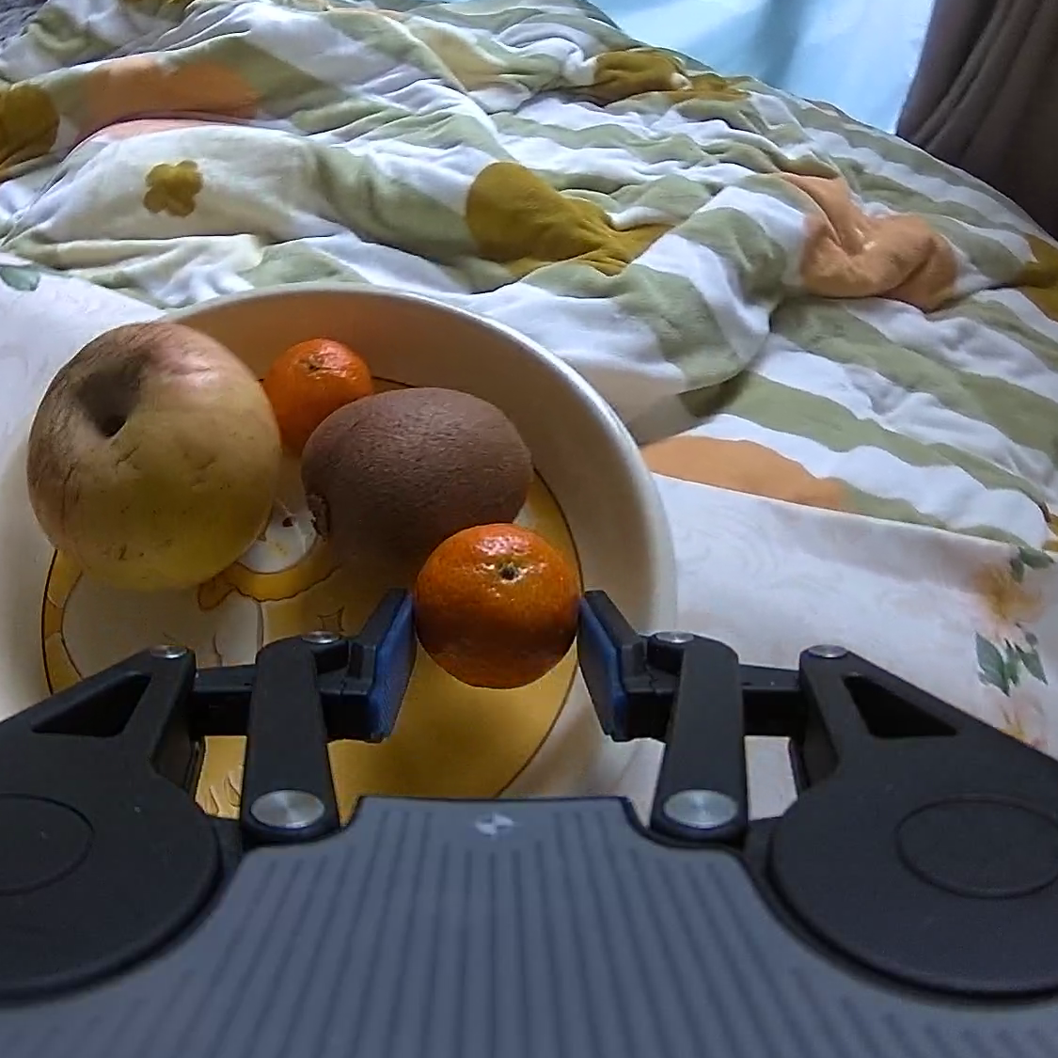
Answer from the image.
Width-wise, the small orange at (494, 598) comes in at 3.1 centimeters.
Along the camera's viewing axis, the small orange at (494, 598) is 12.5 centimeters out.
